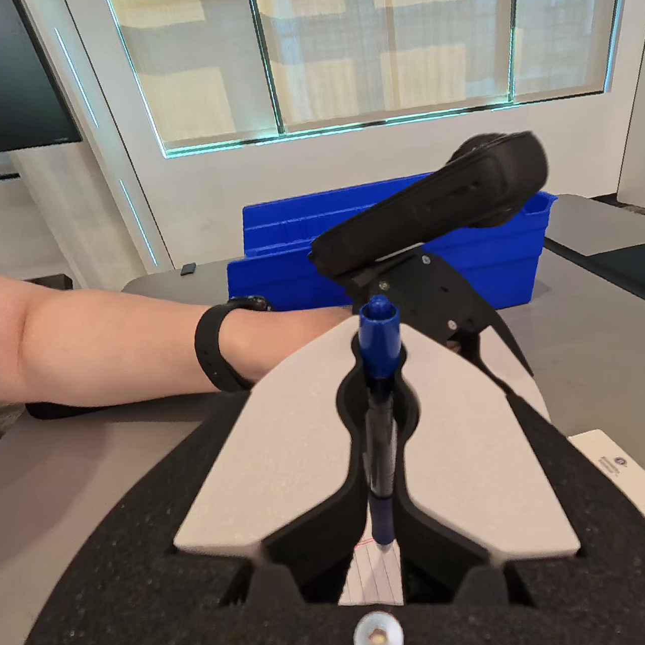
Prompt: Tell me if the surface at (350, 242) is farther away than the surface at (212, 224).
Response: no

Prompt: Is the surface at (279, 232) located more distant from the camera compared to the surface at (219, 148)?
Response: no

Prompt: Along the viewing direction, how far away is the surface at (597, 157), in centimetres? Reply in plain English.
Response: Somewhere near 286 centimetres.

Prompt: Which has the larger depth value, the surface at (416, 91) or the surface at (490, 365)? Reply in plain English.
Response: It's the surface at (416, 91).

